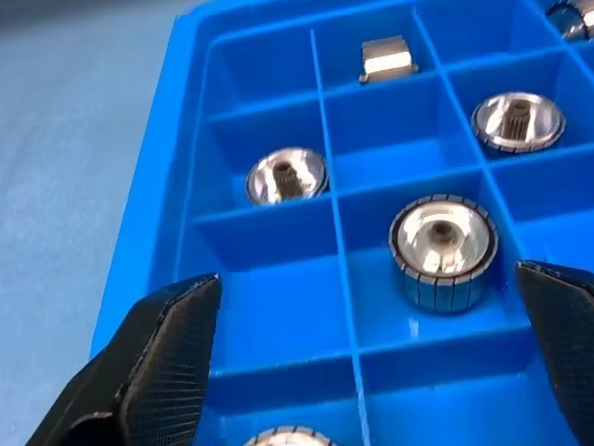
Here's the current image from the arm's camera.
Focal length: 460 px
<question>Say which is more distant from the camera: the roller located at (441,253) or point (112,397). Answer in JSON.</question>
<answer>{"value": "roller located at (441,253)"}</answer>
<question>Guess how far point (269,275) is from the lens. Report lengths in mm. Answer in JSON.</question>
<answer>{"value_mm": 187}</answer>
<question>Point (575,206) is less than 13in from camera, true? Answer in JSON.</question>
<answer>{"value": true}</answer>
